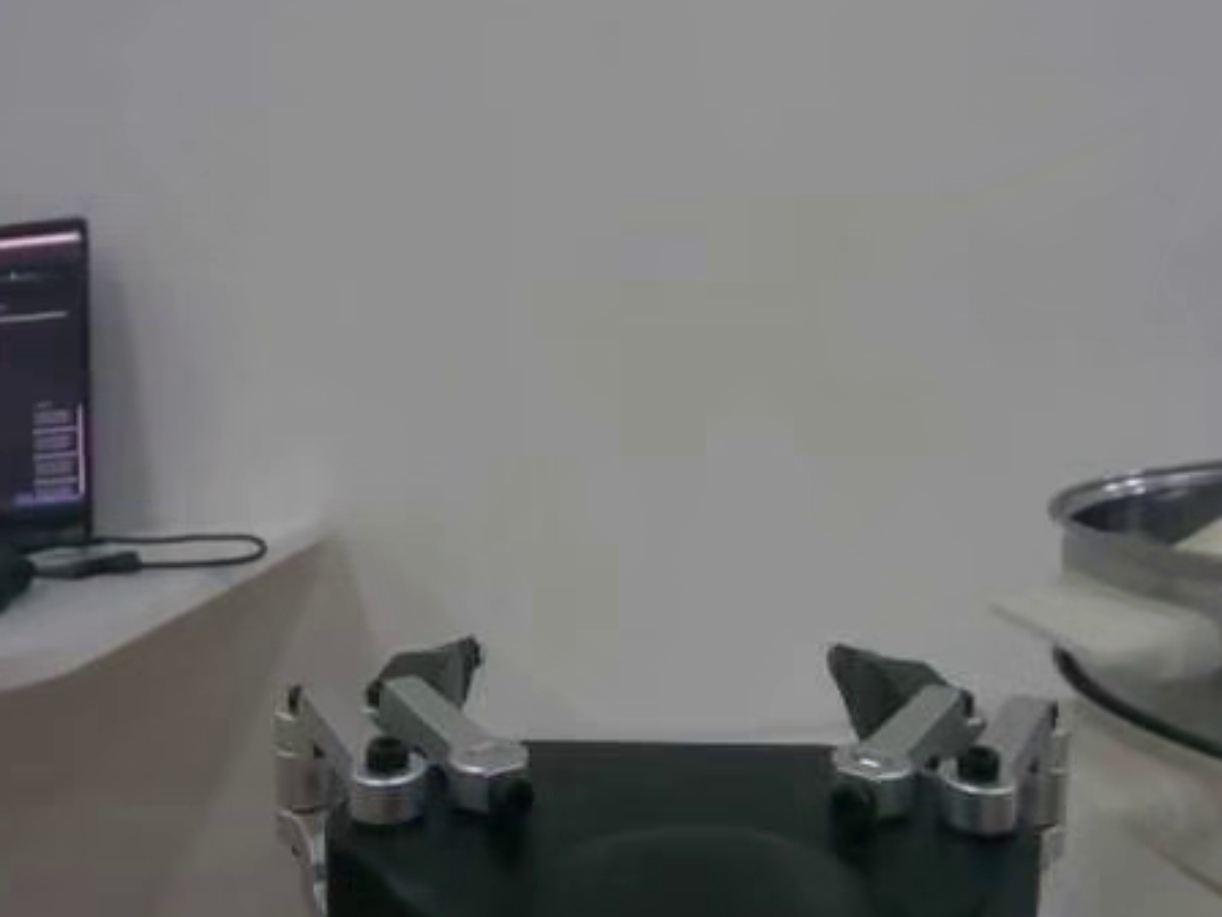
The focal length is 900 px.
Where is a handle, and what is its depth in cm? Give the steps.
Location: (1125, 634)
Opposite edges: (1011, 598), (1218, 665)
Size in pixels = √((1218 - 1011)² + (665 - 598)²) = 218 px
Physical size ≈ 7.9 cm
Depth = focal length × physical size / size in pixels = 900 × 7.9 / 218 = 32.6 cm
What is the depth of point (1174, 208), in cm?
65.4
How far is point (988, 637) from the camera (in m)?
0.694
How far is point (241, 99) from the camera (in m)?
0.707
